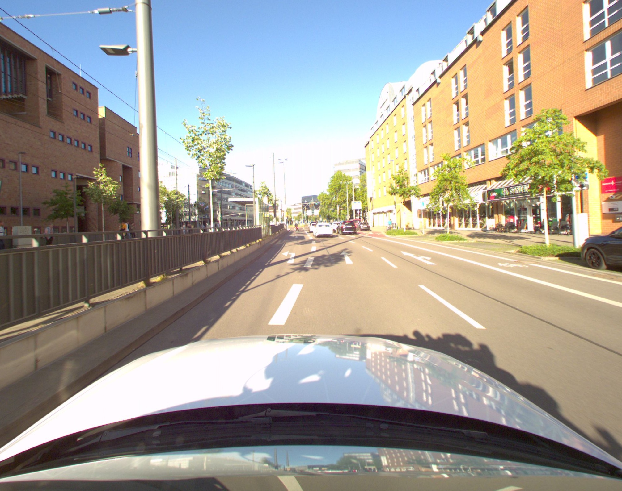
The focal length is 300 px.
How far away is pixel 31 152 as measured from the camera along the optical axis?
28.2m

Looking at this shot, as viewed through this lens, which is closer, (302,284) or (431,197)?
(302,284)

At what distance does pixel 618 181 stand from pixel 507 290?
702 inches

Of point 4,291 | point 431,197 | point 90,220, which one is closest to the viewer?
point 4,291

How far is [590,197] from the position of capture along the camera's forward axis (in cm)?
1939

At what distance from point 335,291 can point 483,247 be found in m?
14.1

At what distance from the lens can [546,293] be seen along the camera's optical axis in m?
6.84

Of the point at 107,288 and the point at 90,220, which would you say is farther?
the point at 90,220

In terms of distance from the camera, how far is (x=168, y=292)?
5620mm

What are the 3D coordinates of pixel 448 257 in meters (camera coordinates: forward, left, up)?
(13.32, -5.77, -0.45)

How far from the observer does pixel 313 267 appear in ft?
34.2

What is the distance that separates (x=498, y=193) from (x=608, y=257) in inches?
703

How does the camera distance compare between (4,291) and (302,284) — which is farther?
(302,284)

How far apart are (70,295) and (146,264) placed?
1.68m

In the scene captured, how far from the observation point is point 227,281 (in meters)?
7.87

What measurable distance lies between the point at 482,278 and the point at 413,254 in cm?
611

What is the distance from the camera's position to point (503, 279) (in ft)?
27.7

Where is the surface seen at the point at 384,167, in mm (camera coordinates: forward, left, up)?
(58064, -14026, 15038)

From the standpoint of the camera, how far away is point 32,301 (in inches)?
115

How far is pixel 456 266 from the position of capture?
10.8m

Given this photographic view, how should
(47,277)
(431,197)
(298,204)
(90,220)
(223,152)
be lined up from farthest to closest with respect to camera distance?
(298,204)
(90,220)
(431,197)
(223,152)
(47,277)

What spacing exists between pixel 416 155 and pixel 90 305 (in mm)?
45226

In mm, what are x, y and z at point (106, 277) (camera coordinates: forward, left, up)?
(4094, 2915, -457)
